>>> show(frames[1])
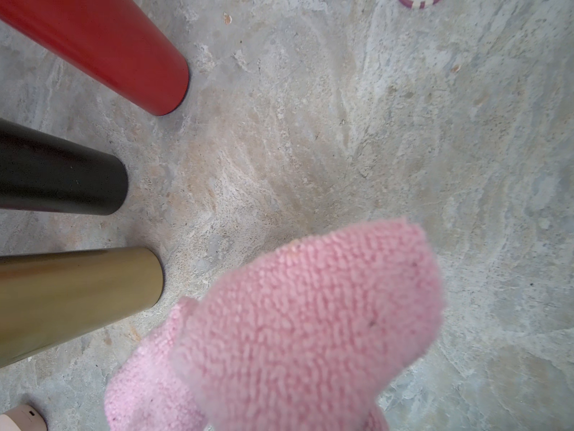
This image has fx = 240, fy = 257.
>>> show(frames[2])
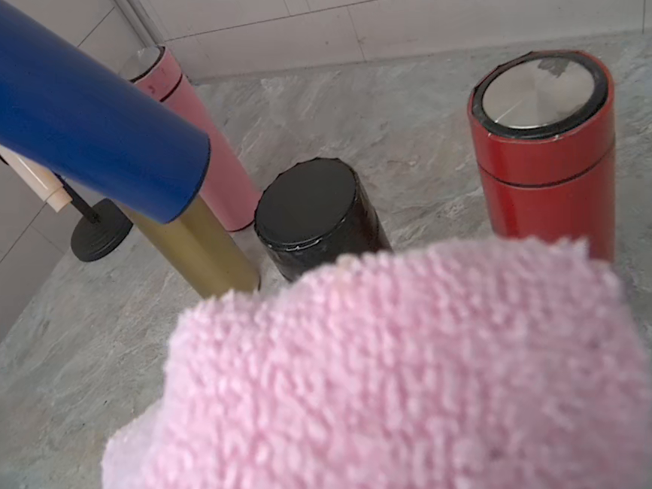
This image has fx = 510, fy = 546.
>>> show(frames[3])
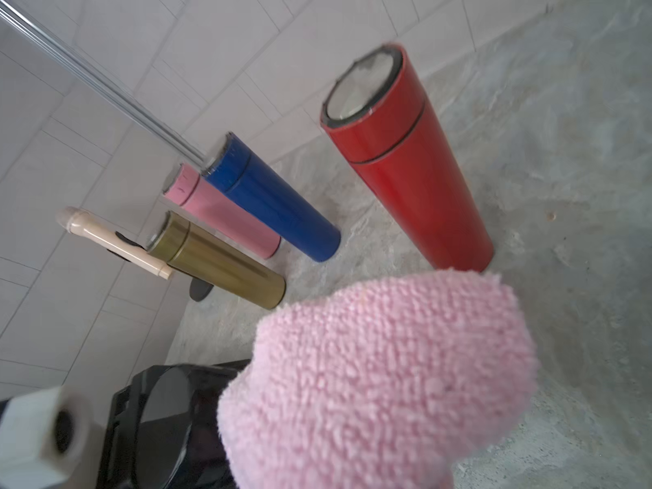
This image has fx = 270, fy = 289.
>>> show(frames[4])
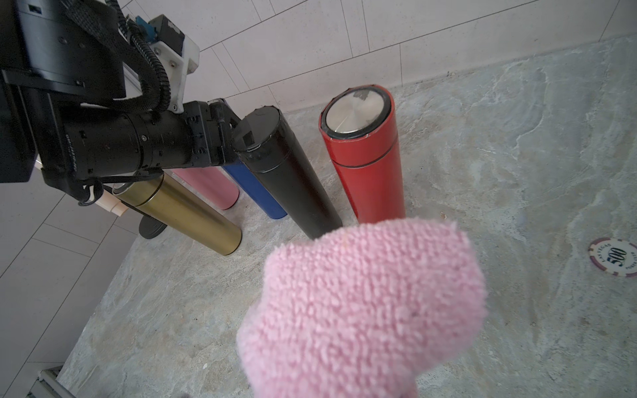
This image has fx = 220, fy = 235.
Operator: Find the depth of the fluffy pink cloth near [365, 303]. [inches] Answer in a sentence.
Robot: From where the picture was taken, the fluffy pink cloth near [365, 303] is about 1.9 in away.
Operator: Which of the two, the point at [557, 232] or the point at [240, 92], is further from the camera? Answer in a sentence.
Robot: Comparing how far the point at [557, 232] and the point at [240, 92] are from the camera, the farther is the point at [240, 92].
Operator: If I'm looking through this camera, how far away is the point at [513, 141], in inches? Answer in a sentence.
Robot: The point at [513, 141] appears at a camera distance of 13.9 in.
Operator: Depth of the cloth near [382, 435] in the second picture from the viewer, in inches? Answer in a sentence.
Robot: Seen from the camera, the cloth near [382, 435] in the second picture lies at a depth of 2.2 in.
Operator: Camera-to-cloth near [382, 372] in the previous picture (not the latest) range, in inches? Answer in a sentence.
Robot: The cloth near [382, 372] in the previous picture (not the latest) sits 2.0 in from the camera.
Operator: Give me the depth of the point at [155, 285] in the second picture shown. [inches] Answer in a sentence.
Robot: Seen from the camera, the point at [155, 285] in the second picture shown lies at a depth of 25.3 in.
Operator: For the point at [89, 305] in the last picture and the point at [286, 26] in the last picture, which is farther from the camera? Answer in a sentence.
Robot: Comparing the point at [89, 305] in the last picture with the point at [286, 26] in the last picture, the object at greater depth is the point at [89, 305] in the last picture.
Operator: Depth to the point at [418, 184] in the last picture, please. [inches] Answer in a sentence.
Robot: The point at [418, 184] in the last picture is at a depth of 15.1 in.
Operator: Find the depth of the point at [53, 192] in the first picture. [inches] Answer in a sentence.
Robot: The distance from the camera to the point at [53, 192] in the first picture is 7.8 in.
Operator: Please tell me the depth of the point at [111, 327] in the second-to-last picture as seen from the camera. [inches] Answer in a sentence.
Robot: The point at [111, 327] in the second-to-last picture sits 26.5 in from the camera.
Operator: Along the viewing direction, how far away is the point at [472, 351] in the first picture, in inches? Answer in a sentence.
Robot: The point at [472, 351] in the first picture sits 7.3 in from the camera.
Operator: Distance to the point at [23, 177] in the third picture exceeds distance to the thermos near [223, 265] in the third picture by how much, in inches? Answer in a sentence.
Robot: From the viewpoint, the point at [23, 177] in the third picture is farther than the thermos near [223, 265] in the third picture by approximately 6.7 in.
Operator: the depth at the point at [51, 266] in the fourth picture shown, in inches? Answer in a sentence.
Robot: The point at [51, 266] in the fourth picture shown lies at roughly 22.4 in from the camera.
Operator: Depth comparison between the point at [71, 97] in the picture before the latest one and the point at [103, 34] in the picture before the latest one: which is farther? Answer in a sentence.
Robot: Out of the point at [71, 97] in the picture before the latest one and the point at [103, 34] in the picture before the latest one, the one further from the camera is the point at [71, 97] in the picture before the latest one.
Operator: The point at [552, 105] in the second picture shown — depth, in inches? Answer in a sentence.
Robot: Seen from the camera, the point at [552, 105] in the second picture shown lies at a depth of 10.0 in.
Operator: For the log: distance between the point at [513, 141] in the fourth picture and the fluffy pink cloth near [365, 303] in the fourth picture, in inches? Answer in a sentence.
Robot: The Euclidean distance from the point at [513, 141] in the fourth picture to the fluffy pink cloth near [365, 303] in the fourth picture measures 17.7 in.
